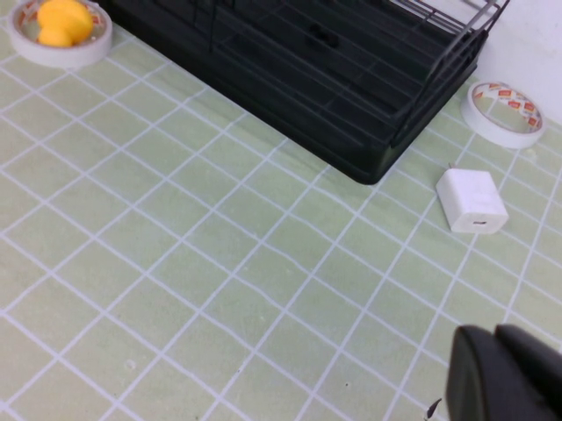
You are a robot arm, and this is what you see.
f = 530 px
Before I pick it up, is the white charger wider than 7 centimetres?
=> Nope
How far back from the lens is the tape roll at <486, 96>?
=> 62 centimetres
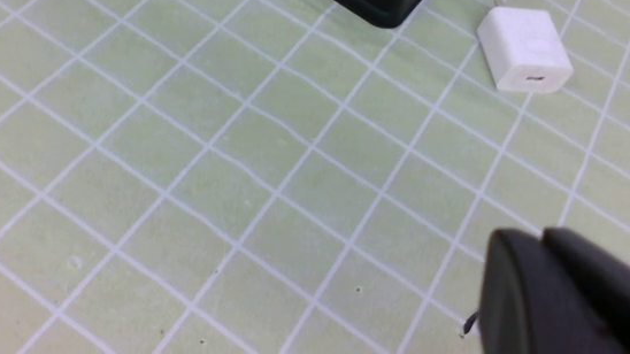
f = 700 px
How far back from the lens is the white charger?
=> 46 centimetres
